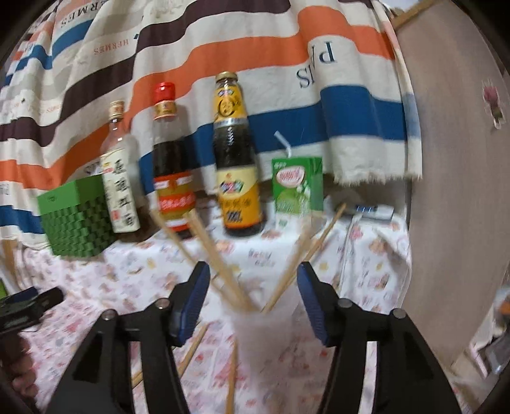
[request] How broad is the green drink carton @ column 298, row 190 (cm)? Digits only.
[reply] 7.2
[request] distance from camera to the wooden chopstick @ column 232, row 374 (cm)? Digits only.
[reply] 18.9
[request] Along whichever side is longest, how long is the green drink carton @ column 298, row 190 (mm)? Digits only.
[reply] 103
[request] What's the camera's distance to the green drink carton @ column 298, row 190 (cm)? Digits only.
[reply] 25.5
